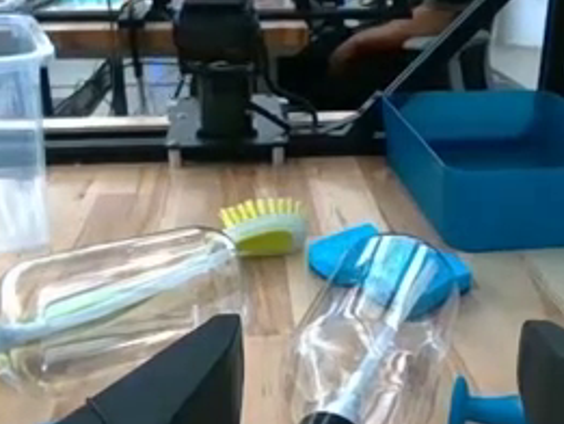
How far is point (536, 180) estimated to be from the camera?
509 mm

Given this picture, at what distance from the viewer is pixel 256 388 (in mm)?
389

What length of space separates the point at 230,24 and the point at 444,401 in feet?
1.490

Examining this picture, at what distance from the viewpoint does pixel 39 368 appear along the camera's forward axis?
370 millimetres

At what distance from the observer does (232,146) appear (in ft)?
2.436

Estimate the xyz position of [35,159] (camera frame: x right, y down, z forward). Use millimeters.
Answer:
(-182, -39, 535)

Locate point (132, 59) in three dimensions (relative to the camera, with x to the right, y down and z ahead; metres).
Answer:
(-0.383, -0.393, 1.858)

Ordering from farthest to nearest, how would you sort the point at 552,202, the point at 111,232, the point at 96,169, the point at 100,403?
1. the point at 96,169
2. the point at 111,232
3. the point at 552,202
4. the point at 100,403

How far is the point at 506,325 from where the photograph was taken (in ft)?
1.440

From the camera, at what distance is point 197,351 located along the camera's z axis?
0.298ft

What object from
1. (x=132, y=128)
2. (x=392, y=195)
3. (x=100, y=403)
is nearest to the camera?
(x=100, y=403)

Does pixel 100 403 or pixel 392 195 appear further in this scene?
pixel 392 195

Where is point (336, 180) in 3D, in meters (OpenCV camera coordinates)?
(0.055, -0.031, 0.699)

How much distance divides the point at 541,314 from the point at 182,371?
0.411 metres

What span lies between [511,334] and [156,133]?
19.67 inches

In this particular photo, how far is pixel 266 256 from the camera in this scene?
0.542 meters

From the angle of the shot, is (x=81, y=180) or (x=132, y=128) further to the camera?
(x=132, y=128)

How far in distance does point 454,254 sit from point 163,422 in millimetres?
489

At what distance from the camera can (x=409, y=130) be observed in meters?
0.625

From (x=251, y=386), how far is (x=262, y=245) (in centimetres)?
15.8

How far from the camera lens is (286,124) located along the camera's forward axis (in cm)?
77.8

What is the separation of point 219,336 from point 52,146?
0.708 meters

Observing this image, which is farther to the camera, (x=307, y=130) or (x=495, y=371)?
(x=307, y=130)
